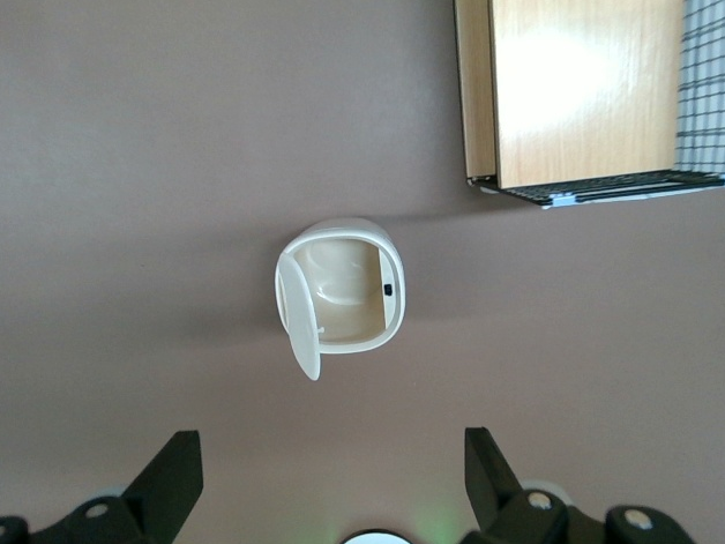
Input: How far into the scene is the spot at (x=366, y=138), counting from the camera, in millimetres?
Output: It's 550 millimetres away.
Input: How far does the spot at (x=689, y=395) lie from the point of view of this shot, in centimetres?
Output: Its depth is about 62.4 centimetres.
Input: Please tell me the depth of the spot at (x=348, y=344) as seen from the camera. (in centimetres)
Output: Close to 47.9 centimetres.
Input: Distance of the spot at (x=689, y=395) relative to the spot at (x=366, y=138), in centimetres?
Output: 57.9 centimetres or so.
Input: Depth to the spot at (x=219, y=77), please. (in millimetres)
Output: The spot at (x=219, y=77) sits about 537 millimetres away.
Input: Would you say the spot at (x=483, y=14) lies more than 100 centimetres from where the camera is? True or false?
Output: false
